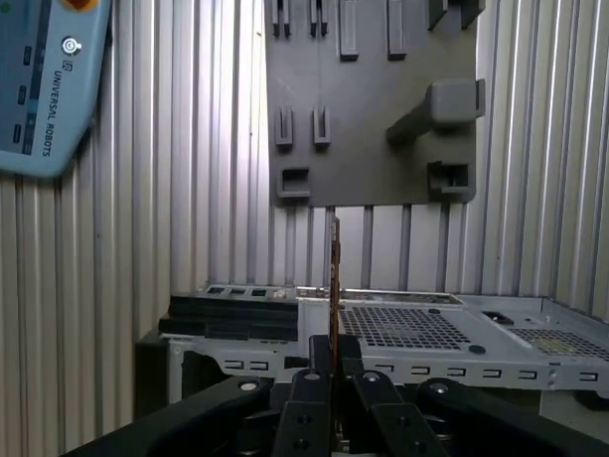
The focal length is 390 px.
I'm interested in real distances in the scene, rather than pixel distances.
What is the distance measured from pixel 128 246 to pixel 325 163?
8.53 inches

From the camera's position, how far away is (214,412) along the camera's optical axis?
9.6cm

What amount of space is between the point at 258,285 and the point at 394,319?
5.89 inches

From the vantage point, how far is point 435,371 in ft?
0.777

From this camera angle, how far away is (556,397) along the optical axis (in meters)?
0.256

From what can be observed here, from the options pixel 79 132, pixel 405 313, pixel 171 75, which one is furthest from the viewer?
pixel 171 75

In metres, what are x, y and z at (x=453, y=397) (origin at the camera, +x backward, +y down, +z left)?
(-0.108, 0.047, -0.041)

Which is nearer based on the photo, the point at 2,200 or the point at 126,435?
the point at 126,435

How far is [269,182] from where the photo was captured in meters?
0.393

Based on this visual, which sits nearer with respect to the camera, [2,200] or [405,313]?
[405,313]

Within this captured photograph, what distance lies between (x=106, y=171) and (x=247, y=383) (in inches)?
13.80

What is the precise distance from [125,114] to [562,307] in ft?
1.526

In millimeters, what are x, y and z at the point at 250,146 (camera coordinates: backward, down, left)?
(-393, -82, 54)

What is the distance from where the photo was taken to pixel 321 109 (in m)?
0.385

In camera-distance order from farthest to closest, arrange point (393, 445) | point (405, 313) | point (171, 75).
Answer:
point (171, 75), point (405, 313), point (393, 445)

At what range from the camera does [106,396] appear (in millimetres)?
408

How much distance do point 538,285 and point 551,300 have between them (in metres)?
0.021

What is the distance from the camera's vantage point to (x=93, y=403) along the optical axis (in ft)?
1.340

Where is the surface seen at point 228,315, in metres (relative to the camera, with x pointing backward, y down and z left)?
(-0.261, 0.058, 0.050)

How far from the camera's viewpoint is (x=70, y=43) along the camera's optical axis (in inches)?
13.77

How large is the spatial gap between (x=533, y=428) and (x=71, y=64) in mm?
422

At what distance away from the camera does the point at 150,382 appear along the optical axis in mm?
237

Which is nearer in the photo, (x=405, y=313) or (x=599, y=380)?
(x=599, y=380)
